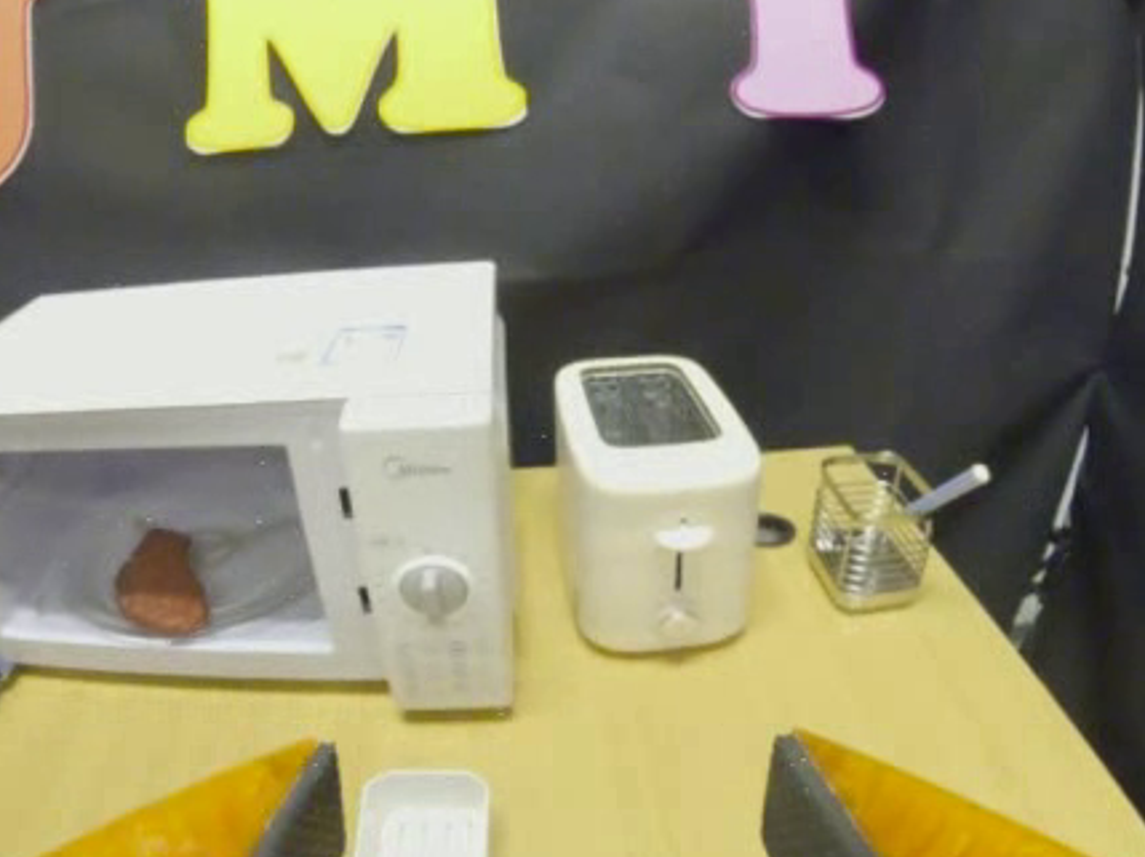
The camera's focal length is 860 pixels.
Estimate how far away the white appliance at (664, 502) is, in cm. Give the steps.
True span ~ 12.4 cm
Opposite edges: (564, 510), (755, 495)
Span in the image = sqrt((755 - 564)**2 + (510 - 495)**2) = 192 px
Depth = focal length * true span / span in the image = 860 * 12.4 / 192 = 55.5 cm
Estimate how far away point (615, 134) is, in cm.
82.3
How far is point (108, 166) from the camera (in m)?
0.81
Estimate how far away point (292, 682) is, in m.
0.56
